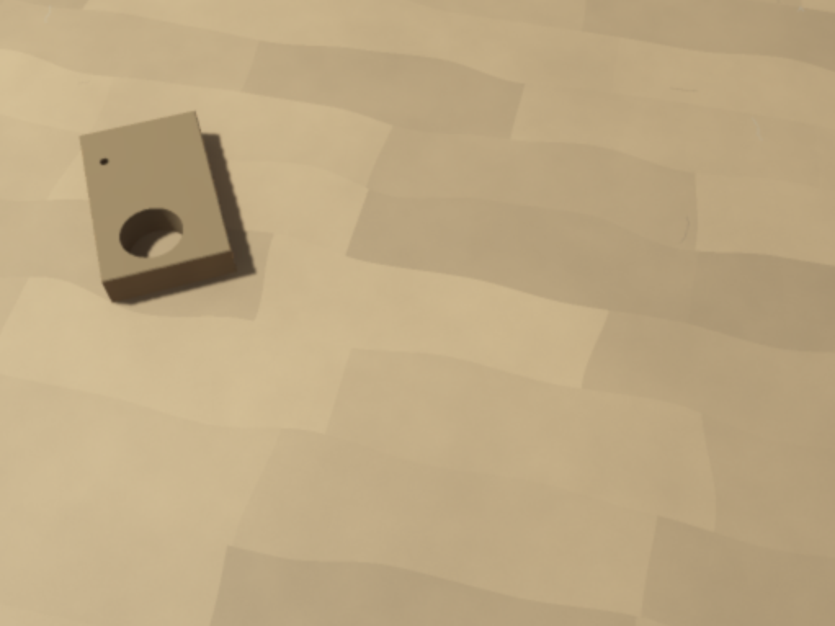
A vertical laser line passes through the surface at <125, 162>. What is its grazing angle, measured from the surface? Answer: 90 deg.
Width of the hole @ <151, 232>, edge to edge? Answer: 26 mm.
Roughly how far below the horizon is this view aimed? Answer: 57 deg.
